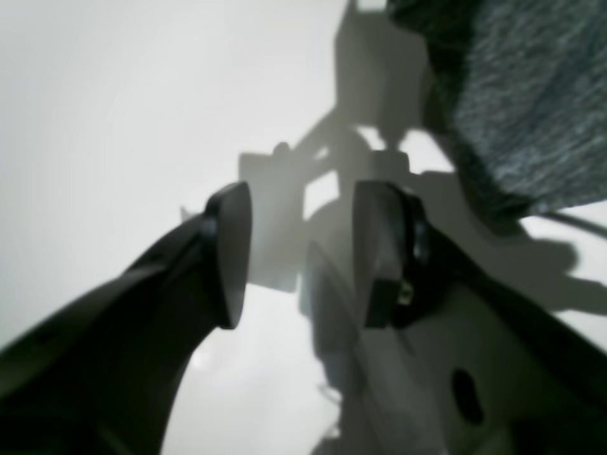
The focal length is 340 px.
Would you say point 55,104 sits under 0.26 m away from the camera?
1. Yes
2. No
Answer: 1
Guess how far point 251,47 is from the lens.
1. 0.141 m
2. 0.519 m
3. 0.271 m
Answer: 1
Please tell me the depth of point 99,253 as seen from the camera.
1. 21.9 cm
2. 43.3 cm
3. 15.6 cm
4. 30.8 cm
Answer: 1
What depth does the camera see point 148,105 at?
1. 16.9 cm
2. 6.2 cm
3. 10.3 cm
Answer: 1
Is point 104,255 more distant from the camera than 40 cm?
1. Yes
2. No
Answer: 2
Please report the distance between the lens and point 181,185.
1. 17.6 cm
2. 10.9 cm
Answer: 1
